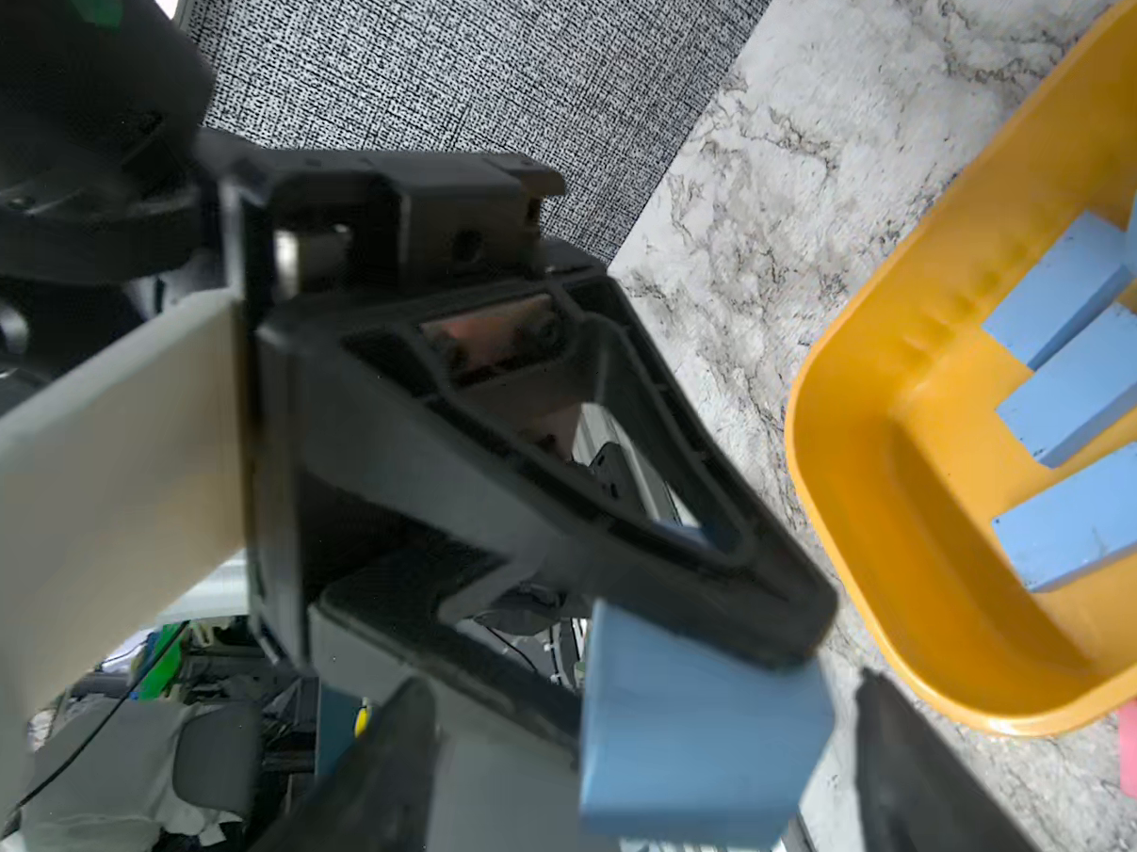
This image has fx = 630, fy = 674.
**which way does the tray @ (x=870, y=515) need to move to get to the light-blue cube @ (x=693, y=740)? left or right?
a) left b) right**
a)

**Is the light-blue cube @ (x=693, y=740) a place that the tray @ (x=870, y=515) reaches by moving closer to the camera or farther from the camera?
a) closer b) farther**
a)

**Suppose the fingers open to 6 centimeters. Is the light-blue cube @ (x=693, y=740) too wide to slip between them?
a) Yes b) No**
b)

